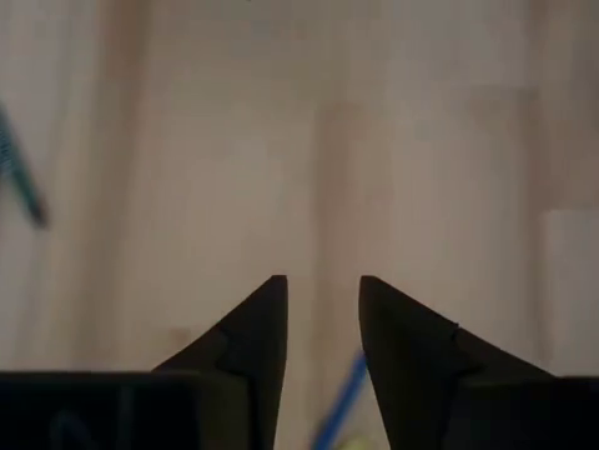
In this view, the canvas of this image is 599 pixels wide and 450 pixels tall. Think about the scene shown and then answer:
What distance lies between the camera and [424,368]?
0.220 ft

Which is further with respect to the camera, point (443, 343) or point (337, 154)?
point (337, 154)

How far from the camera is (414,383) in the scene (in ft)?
0.232

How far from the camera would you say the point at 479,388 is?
53 millimetres

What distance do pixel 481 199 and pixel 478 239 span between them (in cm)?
2.5

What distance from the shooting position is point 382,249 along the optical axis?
0.243 meters

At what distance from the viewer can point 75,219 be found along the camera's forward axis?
0.776 feet

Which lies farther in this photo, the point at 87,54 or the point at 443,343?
the point at 87,54

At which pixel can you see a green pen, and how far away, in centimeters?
(11, 164), 23.5 centimeters

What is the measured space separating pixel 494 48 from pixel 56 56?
0.920 feet

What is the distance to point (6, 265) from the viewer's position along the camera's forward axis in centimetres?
23.1

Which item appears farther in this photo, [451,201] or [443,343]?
[451,201]

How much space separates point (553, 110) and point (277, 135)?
17.8 centimetres

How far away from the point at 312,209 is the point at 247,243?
0.143ft

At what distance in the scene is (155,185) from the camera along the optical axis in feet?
0.792

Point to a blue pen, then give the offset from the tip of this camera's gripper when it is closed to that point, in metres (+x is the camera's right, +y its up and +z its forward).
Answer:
(341, 399), offset (0.015, -0.078, 0.118)

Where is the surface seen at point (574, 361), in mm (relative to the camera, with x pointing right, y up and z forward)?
(163, -81, 239)

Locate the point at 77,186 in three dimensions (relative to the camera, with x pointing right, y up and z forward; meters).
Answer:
(-0.133, 0.023, 0.239)

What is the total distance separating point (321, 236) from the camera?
0.242 m
